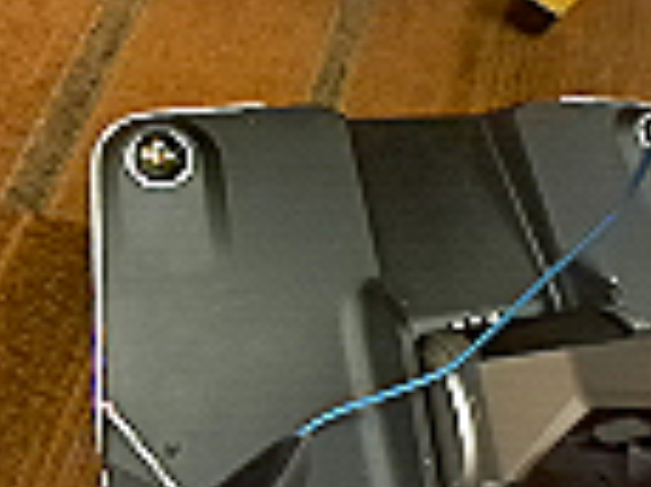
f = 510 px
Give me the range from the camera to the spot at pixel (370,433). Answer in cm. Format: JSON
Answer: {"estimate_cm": 38.6}
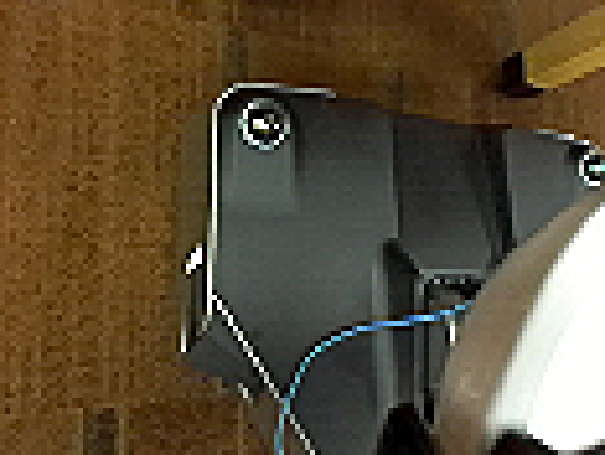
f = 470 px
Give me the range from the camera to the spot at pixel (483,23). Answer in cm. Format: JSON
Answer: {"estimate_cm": 103.0}
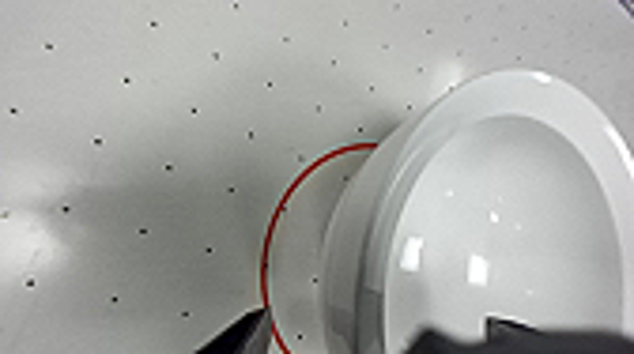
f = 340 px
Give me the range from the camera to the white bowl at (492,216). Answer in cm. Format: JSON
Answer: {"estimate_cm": 16.5}
